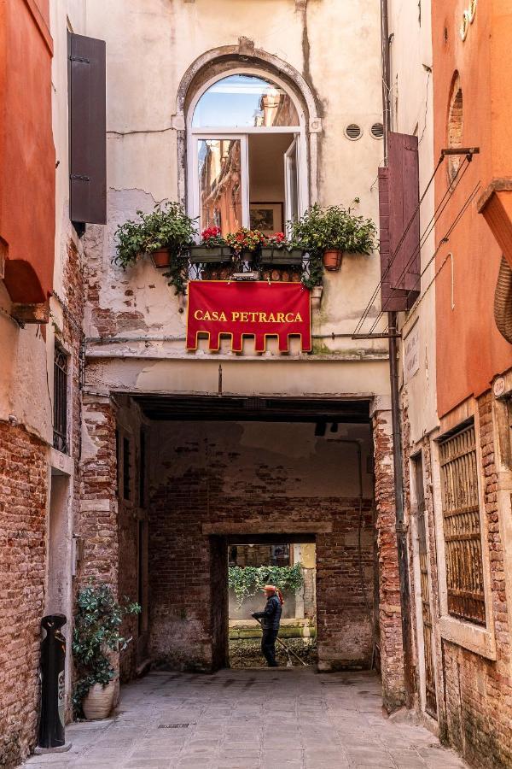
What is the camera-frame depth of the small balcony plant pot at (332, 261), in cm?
1053.1
